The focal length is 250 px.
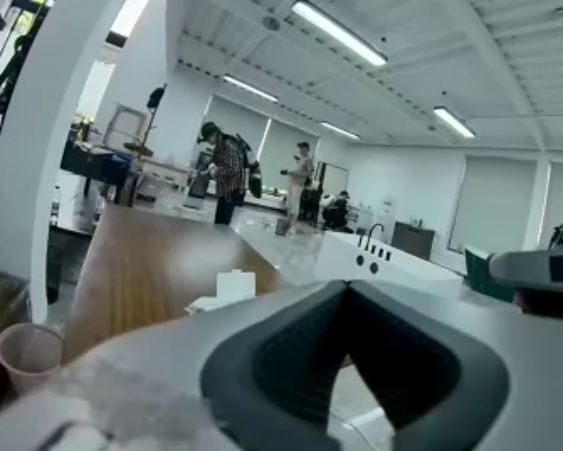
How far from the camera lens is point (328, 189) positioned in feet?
17.225

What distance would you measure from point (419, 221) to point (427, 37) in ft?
12.150

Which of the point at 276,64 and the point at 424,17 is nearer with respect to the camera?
the point at 424,17

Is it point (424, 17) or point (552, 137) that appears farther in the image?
point (552, 137)

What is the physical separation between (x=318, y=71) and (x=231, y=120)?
2634mm

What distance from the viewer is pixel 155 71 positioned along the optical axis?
4.889m

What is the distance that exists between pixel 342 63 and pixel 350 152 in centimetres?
272.5

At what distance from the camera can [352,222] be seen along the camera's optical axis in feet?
18.351

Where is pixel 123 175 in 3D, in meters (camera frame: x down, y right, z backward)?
(-0.255, -0.990, -1.506)

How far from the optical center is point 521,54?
55.56 inches

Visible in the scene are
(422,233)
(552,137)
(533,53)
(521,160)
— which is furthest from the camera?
(422,233)

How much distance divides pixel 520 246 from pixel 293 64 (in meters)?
5.112

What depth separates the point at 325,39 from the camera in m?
2.556

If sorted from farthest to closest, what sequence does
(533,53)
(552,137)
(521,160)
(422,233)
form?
1. (422,233)
2. (521,160)
3. (552,137)
4. (533,53)

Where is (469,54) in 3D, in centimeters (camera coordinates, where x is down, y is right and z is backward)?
(-172.7, 197.3, -178.7)

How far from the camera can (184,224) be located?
1195 millimetres

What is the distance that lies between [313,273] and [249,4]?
3.315m

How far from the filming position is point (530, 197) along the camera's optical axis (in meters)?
3.180

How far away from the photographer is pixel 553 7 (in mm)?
747

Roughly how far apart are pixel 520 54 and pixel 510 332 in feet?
10.250

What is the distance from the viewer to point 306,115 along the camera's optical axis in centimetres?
484.3

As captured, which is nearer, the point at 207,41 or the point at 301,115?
the point at 207,41

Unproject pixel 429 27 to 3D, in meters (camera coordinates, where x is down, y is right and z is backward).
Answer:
(-1.888, 1.410, -1.689)
